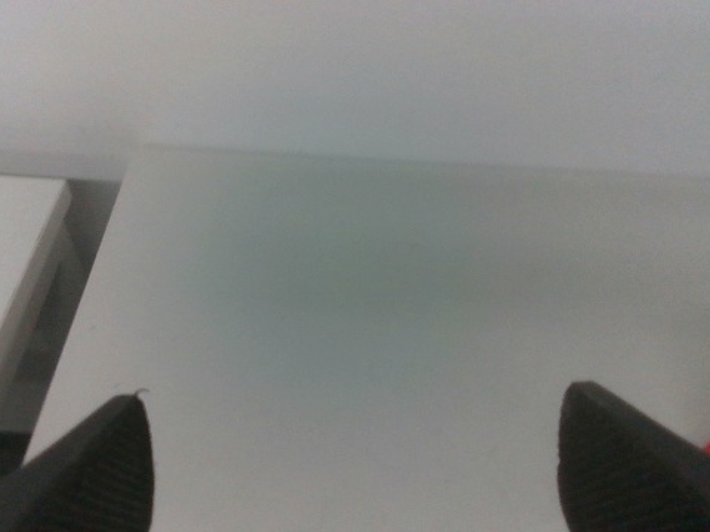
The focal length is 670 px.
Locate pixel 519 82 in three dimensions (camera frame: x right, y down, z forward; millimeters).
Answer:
(153, -171, 629)

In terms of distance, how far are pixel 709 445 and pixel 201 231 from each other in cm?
45.1

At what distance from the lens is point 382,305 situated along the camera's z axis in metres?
0.584

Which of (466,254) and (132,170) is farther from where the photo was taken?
(132,170)

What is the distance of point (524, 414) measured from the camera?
20.53 inches

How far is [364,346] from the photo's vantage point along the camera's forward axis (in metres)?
0.556

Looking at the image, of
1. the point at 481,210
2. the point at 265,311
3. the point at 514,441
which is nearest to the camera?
the point at 514,441

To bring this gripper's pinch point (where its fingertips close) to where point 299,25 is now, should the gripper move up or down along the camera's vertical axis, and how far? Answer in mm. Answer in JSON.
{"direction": "up", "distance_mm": 241}

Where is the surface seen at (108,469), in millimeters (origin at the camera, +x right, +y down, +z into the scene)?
(-36, 30, 98)

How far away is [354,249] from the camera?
626 millimetres

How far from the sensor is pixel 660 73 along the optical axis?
61.7 centimetres

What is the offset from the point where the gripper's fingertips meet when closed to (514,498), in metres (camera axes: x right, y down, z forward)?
(0.112, 0.136, 0.360)

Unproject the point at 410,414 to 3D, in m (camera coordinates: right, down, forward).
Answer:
(0.043, 0.115, 0.517)

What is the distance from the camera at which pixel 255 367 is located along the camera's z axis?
537 millimetres

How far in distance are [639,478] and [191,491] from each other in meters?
0.430

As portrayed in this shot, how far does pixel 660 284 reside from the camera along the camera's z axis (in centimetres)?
61.4

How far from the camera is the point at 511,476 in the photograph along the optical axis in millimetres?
489

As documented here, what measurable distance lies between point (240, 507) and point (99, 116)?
0.422 m

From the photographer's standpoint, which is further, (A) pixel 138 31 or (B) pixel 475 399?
(A) pixel 138 31

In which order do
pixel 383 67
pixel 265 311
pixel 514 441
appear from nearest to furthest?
pixel 514 441 → pixel 265 311 → pixel 383 67

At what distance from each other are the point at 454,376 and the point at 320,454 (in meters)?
0.127

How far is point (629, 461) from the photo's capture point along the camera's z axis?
93 mm

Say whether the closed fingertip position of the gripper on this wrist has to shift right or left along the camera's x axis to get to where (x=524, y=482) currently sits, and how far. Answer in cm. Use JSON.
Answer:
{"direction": "right", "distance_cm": 12.1}

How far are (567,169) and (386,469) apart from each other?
38.6 cm

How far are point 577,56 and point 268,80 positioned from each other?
0.283 m

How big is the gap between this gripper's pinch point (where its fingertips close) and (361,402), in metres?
0.411

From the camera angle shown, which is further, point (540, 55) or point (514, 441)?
point (540, 55)
